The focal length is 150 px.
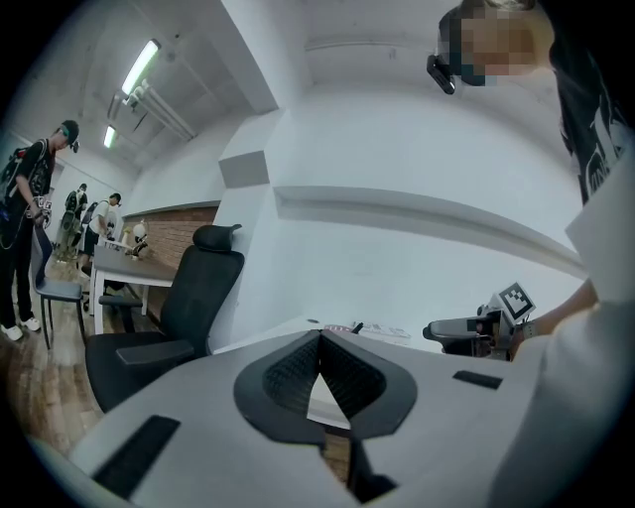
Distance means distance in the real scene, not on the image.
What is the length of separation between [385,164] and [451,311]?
0.921m

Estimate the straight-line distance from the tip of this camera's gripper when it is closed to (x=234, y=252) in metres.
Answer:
0.688

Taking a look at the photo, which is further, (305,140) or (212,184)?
(212,184)

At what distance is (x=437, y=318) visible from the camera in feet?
2.181

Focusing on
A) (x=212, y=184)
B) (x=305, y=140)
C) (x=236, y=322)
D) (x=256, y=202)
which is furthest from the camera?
(x=212, y=184)

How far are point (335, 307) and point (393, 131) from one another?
1.213 meters

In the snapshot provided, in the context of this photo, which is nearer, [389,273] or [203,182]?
[389,273]

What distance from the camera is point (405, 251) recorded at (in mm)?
772

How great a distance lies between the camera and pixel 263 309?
886 millimetres

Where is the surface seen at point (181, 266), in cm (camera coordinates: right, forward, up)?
(-80.1, 69.3, -7.3)

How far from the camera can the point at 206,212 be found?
1.246m

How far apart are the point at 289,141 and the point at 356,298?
115.9 cm

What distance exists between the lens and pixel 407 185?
689 mm

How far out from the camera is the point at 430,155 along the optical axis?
2.301ft

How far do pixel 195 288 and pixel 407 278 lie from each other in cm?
108.8

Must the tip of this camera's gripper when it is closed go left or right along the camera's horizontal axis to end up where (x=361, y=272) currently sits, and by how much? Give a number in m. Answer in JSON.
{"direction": "right", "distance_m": 0.231}

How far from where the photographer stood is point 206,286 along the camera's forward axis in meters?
0.592

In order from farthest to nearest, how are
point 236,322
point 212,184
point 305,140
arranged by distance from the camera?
1. point 212,184
2. point 305,140
3. point 236,322

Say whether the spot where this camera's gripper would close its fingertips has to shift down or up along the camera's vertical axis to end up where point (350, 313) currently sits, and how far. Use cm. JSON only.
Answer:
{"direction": "down", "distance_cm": 26.9}

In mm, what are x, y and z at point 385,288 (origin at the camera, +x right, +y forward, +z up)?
(363, 762, -186)

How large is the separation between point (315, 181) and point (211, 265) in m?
0.715

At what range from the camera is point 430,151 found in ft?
2.320

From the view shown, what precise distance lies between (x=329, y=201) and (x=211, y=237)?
2.378 feet

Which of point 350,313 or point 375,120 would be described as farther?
point 375,120

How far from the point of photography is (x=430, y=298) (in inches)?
27.34

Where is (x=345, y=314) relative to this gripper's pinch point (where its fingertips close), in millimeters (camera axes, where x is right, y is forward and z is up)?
(141, 670, -276)

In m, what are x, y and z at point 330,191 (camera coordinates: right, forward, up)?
(0.073, 0.834, 0.363)
